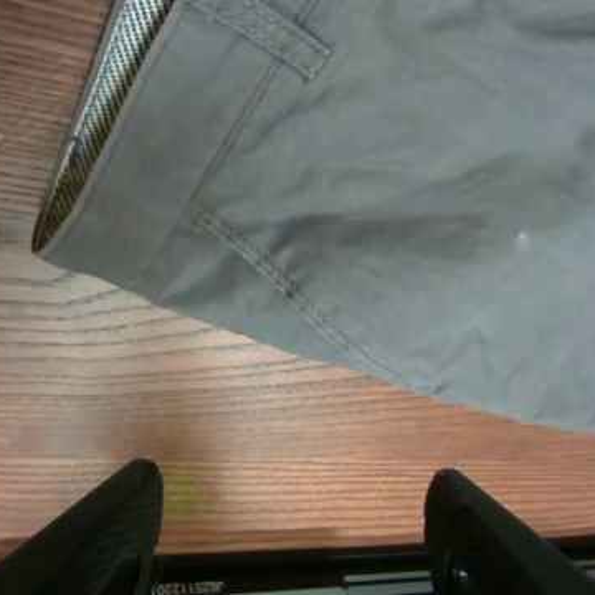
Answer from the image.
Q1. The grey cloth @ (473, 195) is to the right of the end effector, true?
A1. Yes

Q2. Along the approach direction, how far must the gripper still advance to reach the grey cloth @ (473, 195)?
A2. Approx. 14.7 cm

